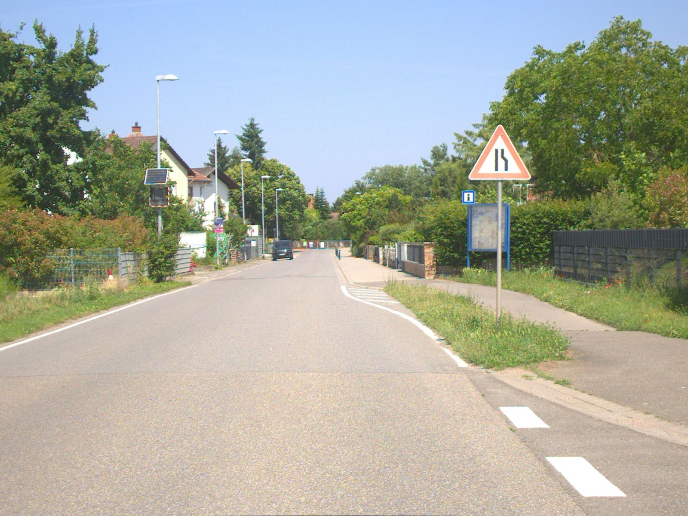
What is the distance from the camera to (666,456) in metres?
10.3

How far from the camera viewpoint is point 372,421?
12.2 m

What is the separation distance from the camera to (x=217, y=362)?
17.5m

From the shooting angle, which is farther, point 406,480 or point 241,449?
point 241,449

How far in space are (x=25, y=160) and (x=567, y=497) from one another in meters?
47.8

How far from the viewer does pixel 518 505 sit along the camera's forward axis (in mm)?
8400

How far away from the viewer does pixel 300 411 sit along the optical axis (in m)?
12.8

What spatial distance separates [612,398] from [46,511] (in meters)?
6.91

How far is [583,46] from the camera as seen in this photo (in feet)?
179

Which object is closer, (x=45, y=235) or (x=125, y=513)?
(x=125, y=513)

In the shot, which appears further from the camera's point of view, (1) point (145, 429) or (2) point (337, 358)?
(2) point (337, 358)

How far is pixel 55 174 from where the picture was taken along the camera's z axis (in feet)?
180

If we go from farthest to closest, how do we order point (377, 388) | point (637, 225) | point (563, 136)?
point (563, 136)
point (637, 225)
point (377, 388)

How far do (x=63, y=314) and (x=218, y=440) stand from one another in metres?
18.6

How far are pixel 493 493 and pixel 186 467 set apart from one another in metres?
2.15

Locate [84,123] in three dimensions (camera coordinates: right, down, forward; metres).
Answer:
(-9.87, -5.06, 55.78)

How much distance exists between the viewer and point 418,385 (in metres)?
14.9

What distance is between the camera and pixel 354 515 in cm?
812

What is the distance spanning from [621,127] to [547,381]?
137 feet

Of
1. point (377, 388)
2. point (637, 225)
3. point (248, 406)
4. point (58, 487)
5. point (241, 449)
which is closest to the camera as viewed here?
point (58, 487)

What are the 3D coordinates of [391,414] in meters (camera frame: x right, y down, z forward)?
(0.41, 1.33, 12.63)

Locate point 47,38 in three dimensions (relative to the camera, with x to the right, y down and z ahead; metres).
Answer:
(-11.52, -8.51, 57.23)

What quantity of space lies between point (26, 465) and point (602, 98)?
49.1 m
